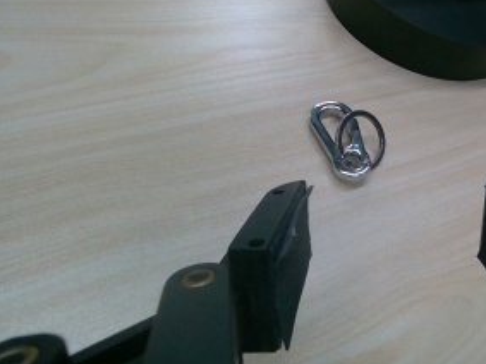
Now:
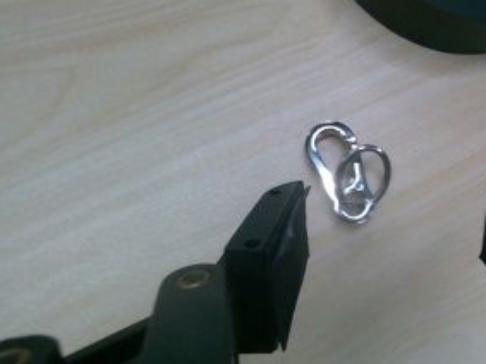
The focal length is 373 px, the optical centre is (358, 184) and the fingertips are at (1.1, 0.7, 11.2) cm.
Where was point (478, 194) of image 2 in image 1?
[464, 177]
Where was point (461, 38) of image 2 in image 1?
[439, 63]
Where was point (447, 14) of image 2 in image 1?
[427, 33]
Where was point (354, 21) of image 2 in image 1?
[352, 47]
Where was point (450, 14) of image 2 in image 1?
[429, 33]
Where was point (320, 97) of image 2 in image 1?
[323, 89]
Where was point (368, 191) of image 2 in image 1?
[365, 153]
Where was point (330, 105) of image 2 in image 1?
[331, 96]
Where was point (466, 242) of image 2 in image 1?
[457, 214]
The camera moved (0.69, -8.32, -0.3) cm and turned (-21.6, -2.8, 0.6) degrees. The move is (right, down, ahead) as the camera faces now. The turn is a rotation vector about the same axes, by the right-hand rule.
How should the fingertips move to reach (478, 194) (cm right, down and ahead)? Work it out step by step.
Match in image 1: (464, 177)
Lens distortion: small
Without the rotation = (464, 177) rotated by (21.6, 2.8, -0.6) degrees = (493, 25)
Parallax in y = 25 − 194 = -169 px
Pixels from centre = 25 − 184 = -159 px
Depth = (focal length × move down − pixels from centre × move ahead) / parallax = (373 × (-8.32) − (-159) × (-0.3)) / (-169) = (-3103.36 − 47.7) / (-169) = -3151.06 / (-169) = 18.6 cm
Right of the camera = (x − centre x) × depth / focal length = (478 − 358) × 18.6 / 373 = 6.0 cm
Down from the camera = (y − centre y) × depth / focal length = (194 − 184) × 18.6 / 373 = 0.5 cm
Offset = (right, down, depth) − fingertips = (6.0, 0.5, 18.6) − (1.1, 0.7, 11.2) = (4.9, -0.2, 7.4) cm
Between the fingers? no
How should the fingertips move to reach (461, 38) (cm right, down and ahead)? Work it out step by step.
Match in image 1: (439, 63)
Lens distortion: small
Without the rotation = (439, 63) rotated by (21.6, 2.8, -0.6) degrees = (478, -129)
Parallax in y = -129 − 38 = -167 px
Pixels from centre = -129 − 184 = -313 px
Depth = (focal length × move down − pixels from centre × move ahead) / parallax = (373 × (-8.32) − (-313) × (-0.3)) / (-167) = (-3103.36 − 93.9) / (-167) = -3197.26 / (-167) = 19.1 cm
Right of the camera = (x − centre x) × depth / focal length = (461 − 358) × 19.1 / 373 = 5.3 cm
Down from the camera = (y − centre y) × depth / focal length = (38 − 184) × 19.1 / 373 = -7.5 cm
Offset = (right, down, depth) − fingertips = (5.3, -7.5, 19.1) − (1.1, 0.7, 11.2) = (4.2, -8.2, 7.9) cm
Between the fingers? no
